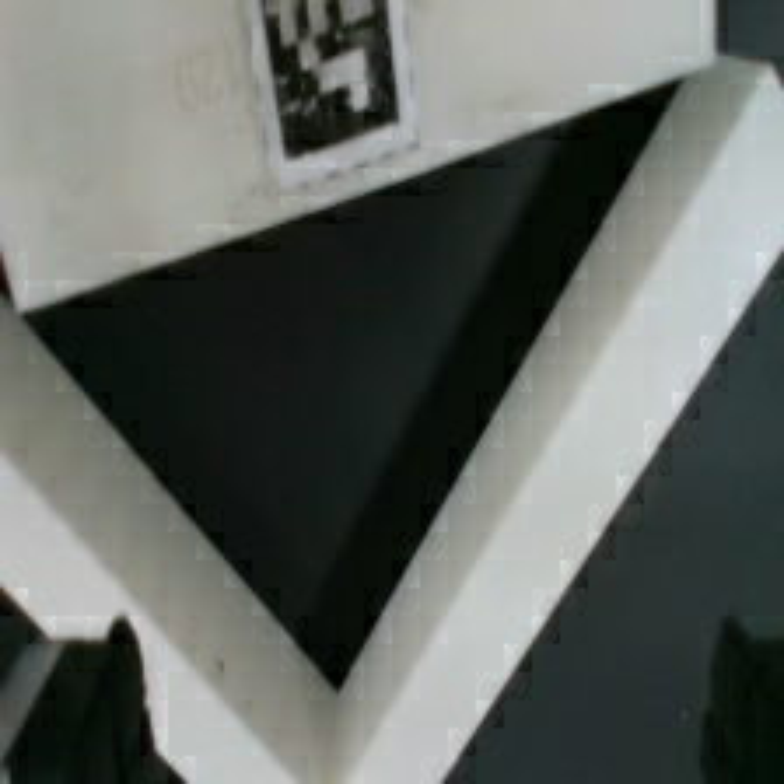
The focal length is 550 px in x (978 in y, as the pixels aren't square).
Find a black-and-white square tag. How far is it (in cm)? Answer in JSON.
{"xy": [334, 75], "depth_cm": 9.0}
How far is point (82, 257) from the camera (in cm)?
9.6
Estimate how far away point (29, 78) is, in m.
0.090
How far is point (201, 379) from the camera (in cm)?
16.1
